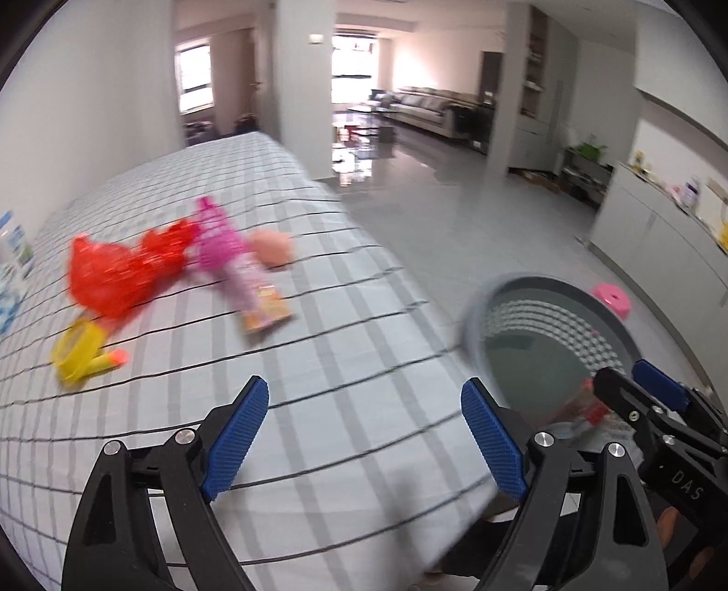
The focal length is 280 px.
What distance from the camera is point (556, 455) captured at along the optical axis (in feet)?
0.19

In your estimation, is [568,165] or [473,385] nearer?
[473,385]

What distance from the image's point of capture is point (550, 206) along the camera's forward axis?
2.39 meters

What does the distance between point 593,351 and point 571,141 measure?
383.4 centimetres

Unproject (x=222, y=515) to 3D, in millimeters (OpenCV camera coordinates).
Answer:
(-79, 120, 106)

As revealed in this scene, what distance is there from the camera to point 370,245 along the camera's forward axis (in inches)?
11.51

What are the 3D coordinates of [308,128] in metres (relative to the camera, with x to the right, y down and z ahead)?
(-0.430, -1.300, 1.906)

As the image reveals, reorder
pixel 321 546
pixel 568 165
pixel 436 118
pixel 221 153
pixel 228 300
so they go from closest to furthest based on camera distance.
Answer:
pixel 321 546 → pixel 228 300 → pixel 221 153 → pixel 568 165 → pixel 436 118

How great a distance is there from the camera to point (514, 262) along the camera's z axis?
1.59m

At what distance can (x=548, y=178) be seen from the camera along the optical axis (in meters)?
2.92

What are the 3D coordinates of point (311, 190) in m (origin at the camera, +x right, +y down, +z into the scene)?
(-0.078, -0.159, 0.403)

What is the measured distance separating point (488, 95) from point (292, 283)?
4498mm

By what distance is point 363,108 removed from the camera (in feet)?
15.69

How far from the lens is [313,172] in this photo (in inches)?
86.73

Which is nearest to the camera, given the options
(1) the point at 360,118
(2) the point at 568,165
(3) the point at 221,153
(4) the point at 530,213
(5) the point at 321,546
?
(5) the point at 321,546

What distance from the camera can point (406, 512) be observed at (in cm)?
11.7

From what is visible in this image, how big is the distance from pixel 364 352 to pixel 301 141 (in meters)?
2.22

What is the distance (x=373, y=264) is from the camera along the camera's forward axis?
26.8cm

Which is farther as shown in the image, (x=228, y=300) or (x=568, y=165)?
(x=568, y=165)

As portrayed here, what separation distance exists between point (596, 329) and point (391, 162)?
2995 mm

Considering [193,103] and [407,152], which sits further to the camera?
[193,103]

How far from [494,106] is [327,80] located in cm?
278.7
